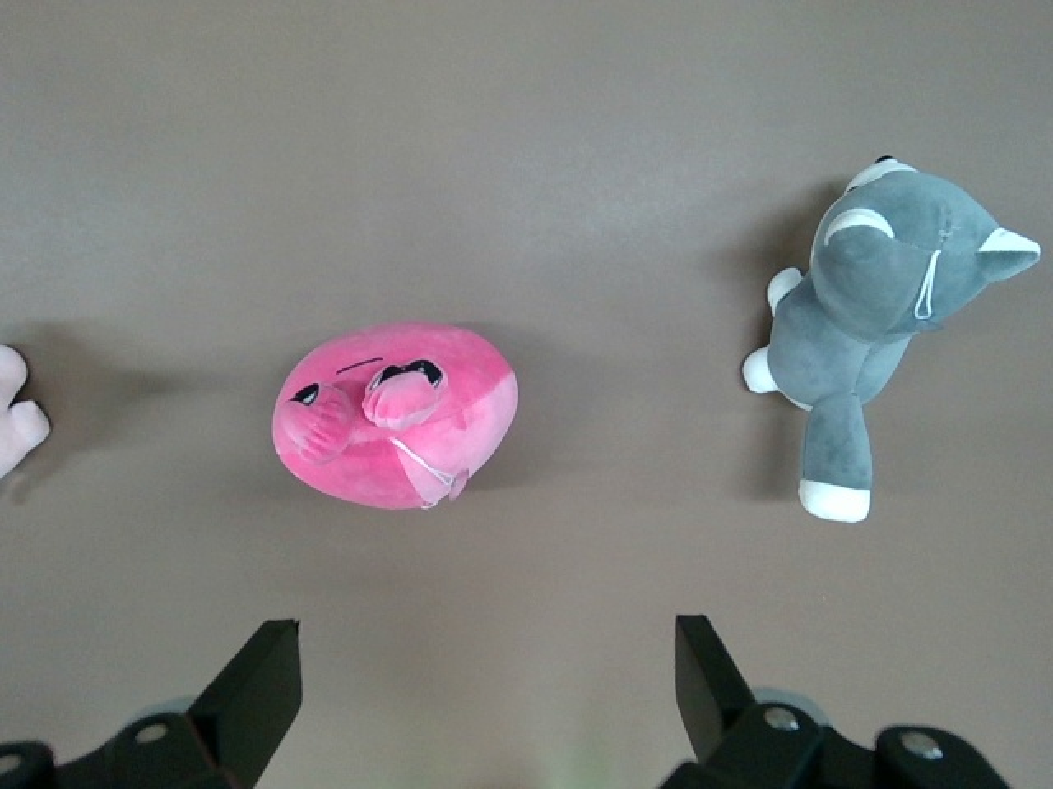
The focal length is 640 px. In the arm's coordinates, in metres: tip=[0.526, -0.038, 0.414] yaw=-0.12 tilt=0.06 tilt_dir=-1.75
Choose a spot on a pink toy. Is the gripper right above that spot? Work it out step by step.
Pink toy: pixel (395, 415)
Going straight down, the gripper lands at: (514, 394)
Error right in the image ≈ -0.070 m
Error up in the image ≈ 0.010 m (measured in the arm's xy plane; from this camera angle, the point appears below the landing spot)
Image right, in the arm's axes = (cos(yaw), sin(yaw)) = (cos(-0.12), sin(-0.12)) = (0.993, -0.120)
Image up, in the arm's axes = (-sin(yaw), cos(yaw)) = (0.120, 0.993)
Move = error right × image right + error up × image up = -0.070 × (0.993, -0.120) + 0.010 × (0.120, 0.993) = (-0.068, 0.018) m
New position = tip + move = (0.526, -0.038) + (-0.068, 0.018) = (0.458, -0.020) m
Distance to move = √((-0.068)² + 0.018²) = 0.070 m
Lined up (within 0.02 m)? 0.070 ≥ 0.02, so no
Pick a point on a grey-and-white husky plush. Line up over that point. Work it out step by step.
Grey-and-white husky plush: pixel (872, 313)
Going straight down, the gripper lands at: (514, 394)
Error right in the image ≈ 0.252 m
Error up in the image ≈ 0.064 m
Image right, in the arm's axes = (cos(yaw), sin(yaw)) = (cos(-0.12), sin(-0.12)) = (0.993, -0.120)
Image up, in the arm's axes = (-sin(yaw), cos(yaw)) = (0.120, 0.993)
Move = error right × image right + error up × image up = 0.252 × (0.993, -0.120) + 0.064 × (0.120, 0.993) = (0.258, 0.033) m
New position = tip + move = (0.526, -0.038) + (0.258, 0.033) = (0.784, -0.005) m
Distance to move = √(0.258² + 0.033²) = 0.260 m
Lined up before the move (within 0.02 m)? 0.260 ≥ 0.02, so no
